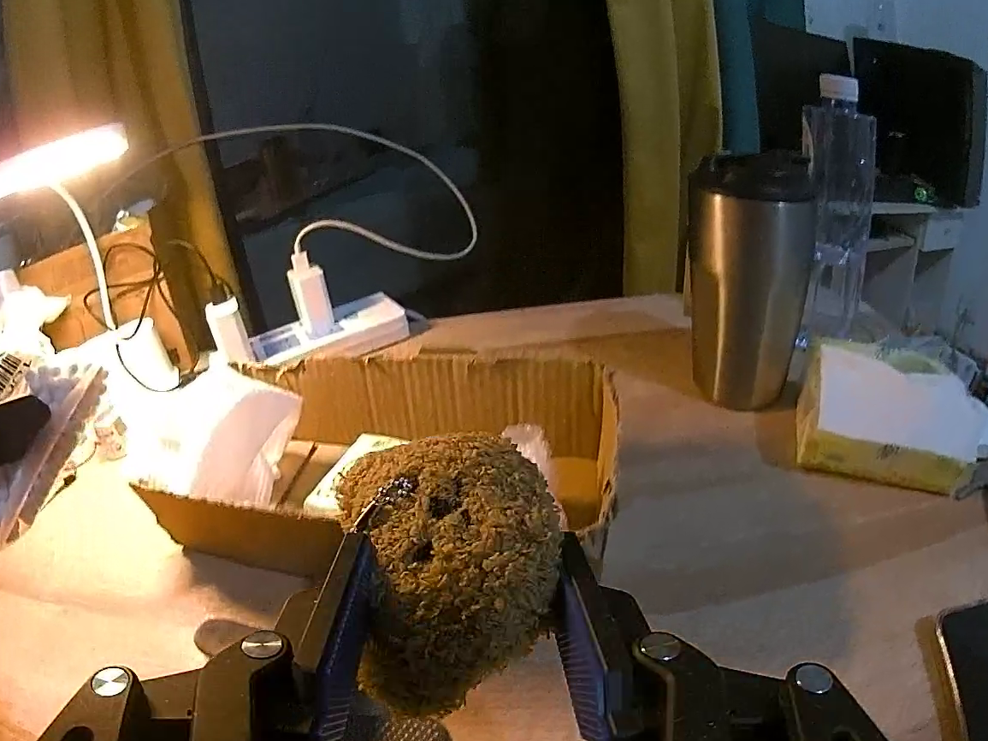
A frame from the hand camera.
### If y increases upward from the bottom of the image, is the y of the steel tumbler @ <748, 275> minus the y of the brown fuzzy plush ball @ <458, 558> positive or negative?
positive

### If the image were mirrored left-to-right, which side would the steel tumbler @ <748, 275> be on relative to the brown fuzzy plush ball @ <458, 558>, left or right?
left

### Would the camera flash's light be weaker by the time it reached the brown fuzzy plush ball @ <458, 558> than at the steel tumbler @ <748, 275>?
no

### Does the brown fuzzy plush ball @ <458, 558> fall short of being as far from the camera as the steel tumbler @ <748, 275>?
yes

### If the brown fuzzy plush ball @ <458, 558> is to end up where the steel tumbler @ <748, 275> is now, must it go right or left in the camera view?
right

